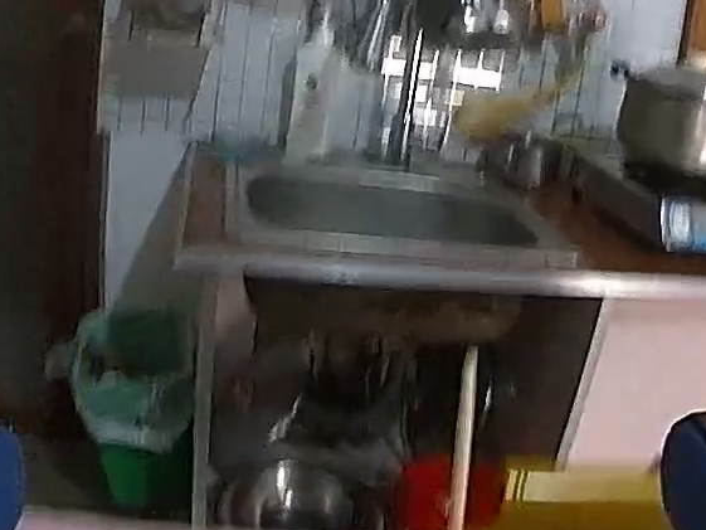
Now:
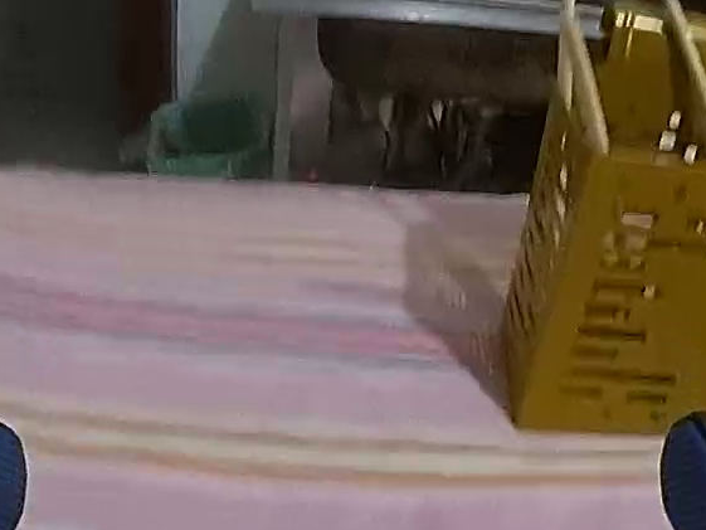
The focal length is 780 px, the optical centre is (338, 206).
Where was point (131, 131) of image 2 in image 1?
[57, 339]
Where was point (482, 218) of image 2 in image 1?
out of view
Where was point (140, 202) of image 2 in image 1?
out of view
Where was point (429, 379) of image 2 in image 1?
out of view
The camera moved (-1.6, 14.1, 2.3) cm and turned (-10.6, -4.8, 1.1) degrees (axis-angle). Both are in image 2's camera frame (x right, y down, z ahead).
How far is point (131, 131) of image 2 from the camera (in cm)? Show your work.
Match in image 1: (57, 339)
Lens distortion: too large to triangulate
Estimated depth ≈ 165.1 cm
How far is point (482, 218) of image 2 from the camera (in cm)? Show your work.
Match in image 1: out of view, so can't triangulate
Estimated depth ≈ 46.0 cm
